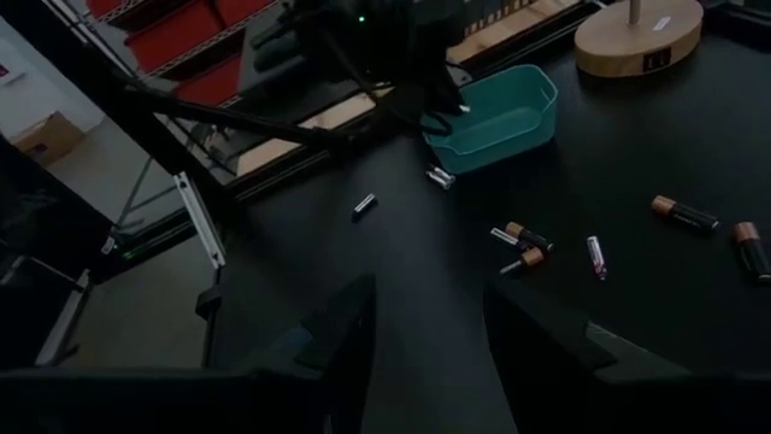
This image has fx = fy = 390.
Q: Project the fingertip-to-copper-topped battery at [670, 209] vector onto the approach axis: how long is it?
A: About 9 in.
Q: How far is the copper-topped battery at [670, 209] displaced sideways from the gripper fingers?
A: Right by 9 in.
